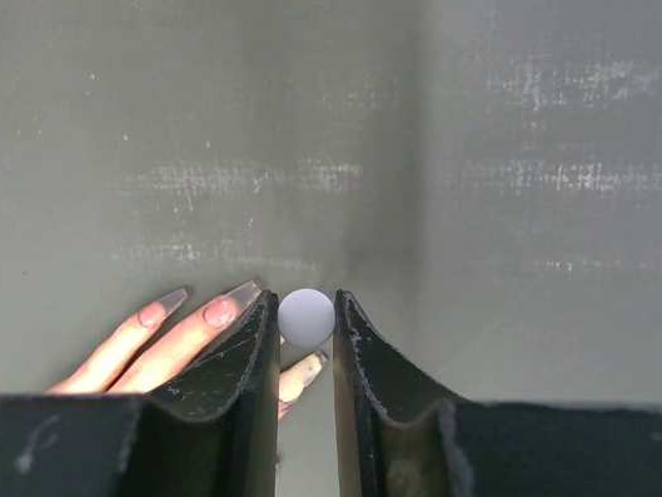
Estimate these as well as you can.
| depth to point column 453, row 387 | 18 centimetres |
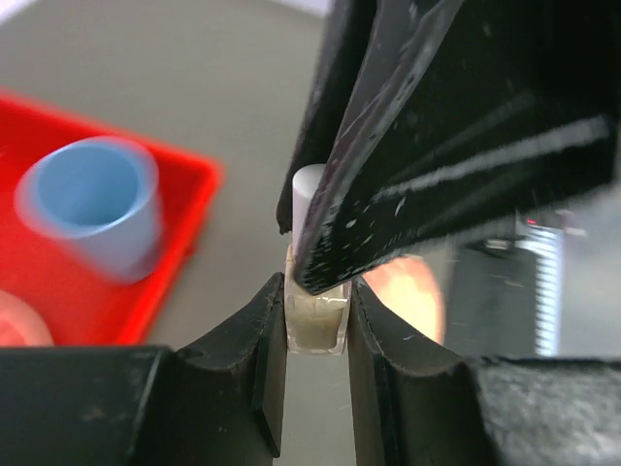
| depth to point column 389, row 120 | 7 centimetres |
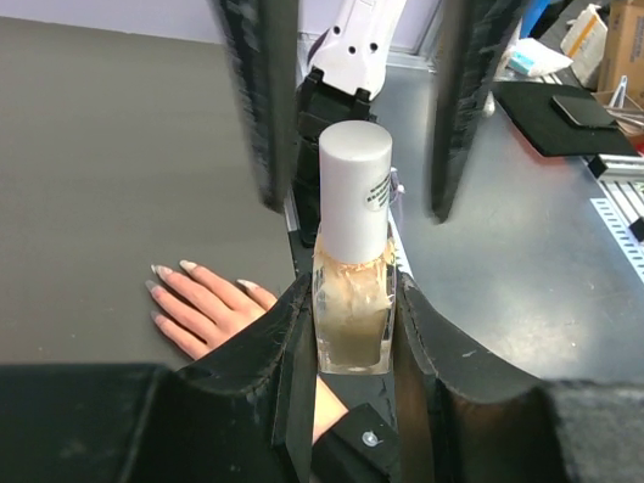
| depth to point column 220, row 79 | 64 centimetres |
